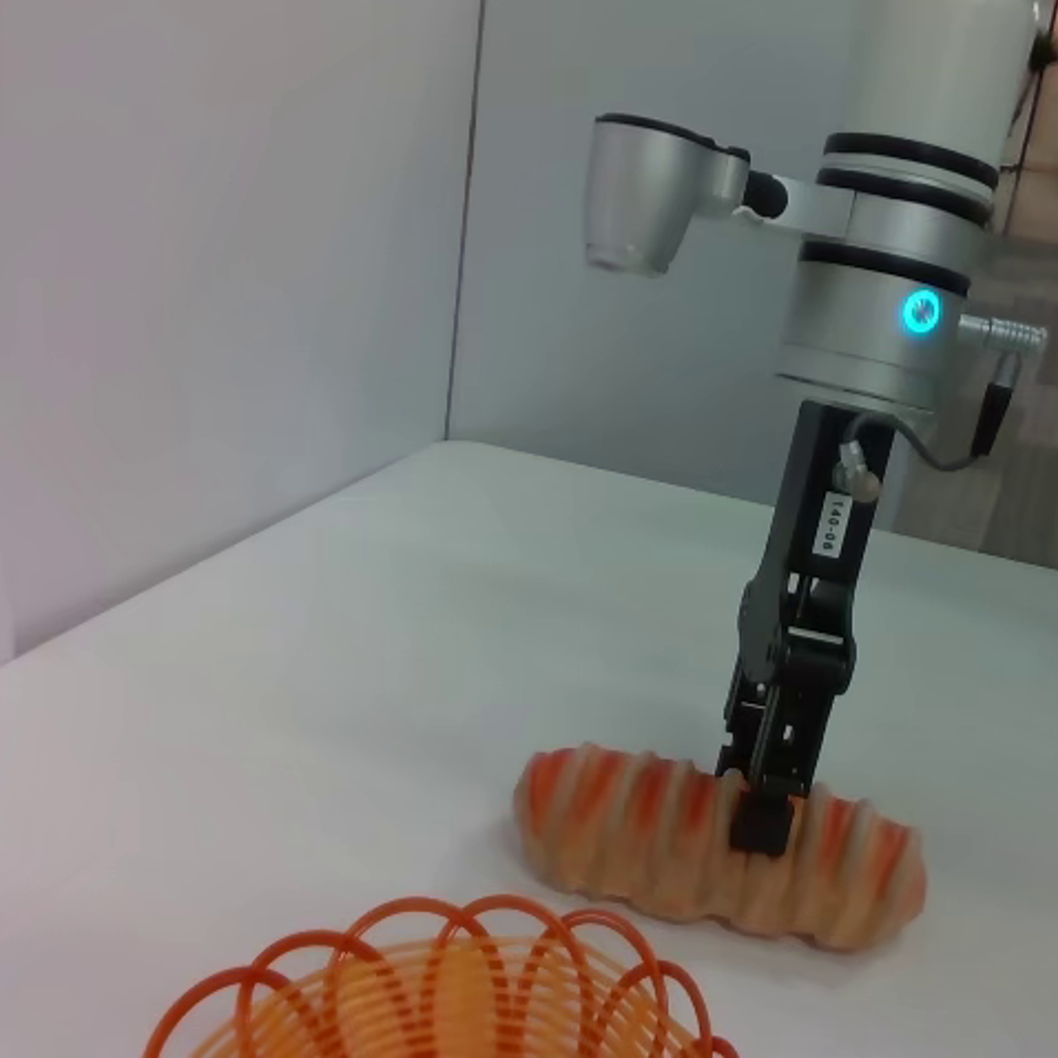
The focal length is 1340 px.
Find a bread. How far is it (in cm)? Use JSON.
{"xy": [614, 824], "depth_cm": 43.7}
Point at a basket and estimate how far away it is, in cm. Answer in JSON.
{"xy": [461, 990], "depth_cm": 35.4}
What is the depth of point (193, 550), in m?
0.656
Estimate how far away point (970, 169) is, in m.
0.374
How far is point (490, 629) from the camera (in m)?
0.631
